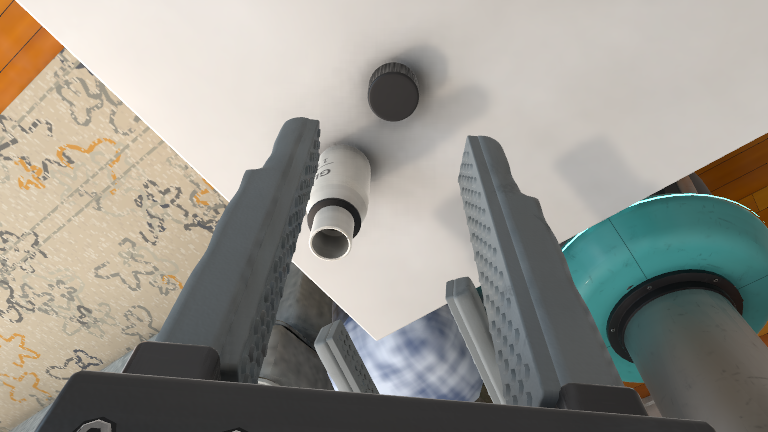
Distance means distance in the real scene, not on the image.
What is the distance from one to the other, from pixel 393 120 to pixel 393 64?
0.03 metres

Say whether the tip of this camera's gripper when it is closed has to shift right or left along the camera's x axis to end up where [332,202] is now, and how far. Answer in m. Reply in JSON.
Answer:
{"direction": "left", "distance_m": 0.024}

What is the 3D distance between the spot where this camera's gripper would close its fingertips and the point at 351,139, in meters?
0.09

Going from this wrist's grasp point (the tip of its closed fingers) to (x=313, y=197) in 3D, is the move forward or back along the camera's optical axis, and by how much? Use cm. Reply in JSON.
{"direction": "forward", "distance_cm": 5.4}

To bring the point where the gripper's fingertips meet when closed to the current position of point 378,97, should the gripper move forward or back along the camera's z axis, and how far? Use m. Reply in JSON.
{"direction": "forward", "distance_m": 0.059}

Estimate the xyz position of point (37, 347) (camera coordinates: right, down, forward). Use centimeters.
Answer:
(-94.5, 35.9, 138.1)

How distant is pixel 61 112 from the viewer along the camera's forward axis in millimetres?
1019

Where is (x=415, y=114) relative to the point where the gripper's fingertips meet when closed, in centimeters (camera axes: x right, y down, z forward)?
(1.3, -2.8, 8.0)

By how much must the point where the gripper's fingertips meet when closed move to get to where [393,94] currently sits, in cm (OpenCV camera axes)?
(0.2, -3.2, 5.8)

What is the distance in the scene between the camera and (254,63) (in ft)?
0.77

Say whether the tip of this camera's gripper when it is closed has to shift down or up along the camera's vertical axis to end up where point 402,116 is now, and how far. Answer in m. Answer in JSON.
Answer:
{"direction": "up", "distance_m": 0.024}

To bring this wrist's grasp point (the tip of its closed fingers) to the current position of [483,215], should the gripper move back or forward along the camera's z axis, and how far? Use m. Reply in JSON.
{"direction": "back", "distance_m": 0.039}

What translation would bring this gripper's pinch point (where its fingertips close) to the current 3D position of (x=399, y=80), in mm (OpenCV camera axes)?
(4, -38, 54)

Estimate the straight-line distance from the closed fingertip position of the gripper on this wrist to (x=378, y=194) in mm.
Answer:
104

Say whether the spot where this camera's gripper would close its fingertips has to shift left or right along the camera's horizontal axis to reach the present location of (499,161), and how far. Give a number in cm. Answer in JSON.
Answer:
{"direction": "right", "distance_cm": 3.1}

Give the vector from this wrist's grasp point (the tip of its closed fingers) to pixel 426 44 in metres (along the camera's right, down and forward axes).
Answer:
(0.017, -0.056, 0.062)

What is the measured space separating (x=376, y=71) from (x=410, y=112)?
0.03m

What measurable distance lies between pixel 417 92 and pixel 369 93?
0.02 meters

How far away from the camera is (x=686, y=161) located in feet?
0.85

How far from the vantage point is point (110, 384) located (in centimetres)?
6.0
